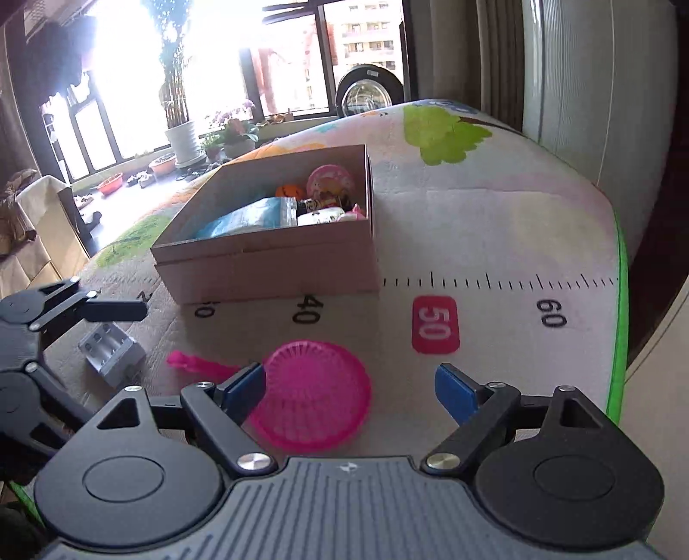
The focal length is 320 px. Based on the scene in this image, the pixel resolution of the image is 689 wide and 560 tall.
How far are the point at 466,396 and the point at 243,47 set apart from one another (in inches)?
118.36

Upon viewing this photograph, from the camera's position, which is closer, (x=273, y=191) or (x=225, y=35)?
(x=273, y=191)

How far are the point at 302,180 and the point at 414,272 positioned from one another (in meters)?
0.195

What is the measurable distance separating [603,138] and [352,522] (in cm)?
60.9

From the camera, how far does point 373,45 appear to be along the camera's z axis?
1896mm

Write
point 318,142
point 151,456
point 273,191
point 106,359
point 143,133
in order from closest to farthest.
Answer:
point 151,456 → point 106,359 → point 273,191 → point 318,142 → point 143,133

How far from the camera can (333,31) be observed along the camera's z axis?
187.7cm

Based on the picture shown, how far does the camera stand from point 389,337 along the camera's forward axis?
0.234 metres

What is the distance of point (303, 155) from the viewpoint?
0.361 metres

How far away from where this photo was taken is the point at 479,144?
432mm

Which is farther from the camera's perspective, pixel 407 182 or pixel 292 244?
pixel 407 182

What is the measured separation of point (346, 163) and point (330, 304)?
0.573ft

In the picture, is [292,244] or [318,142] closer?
[292,244]

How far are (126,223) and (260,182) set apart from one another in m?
2.164

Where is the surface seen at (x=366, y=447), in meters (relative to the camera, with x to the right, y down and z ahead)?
(0.010, 0.092, 0.174)

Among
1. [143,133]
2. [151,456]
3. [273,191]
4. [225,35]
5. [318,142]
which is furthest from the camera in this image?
[143,133]

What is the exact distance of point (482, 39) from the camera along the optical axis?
0.504 meters

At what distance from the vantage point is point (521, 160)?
39.5 cm

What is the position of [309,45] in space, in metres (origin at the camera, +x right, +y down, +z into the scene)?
(-0.323, -1.989, 2.018)

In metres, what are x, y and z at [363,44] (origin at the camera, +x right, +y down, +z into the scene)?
(0.105, -1.887, 1.912)

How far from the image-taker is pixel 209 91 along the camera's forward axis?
7.527ft

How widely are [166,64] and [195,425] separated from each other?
3.088m

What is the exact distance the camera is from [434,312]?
0.245 m
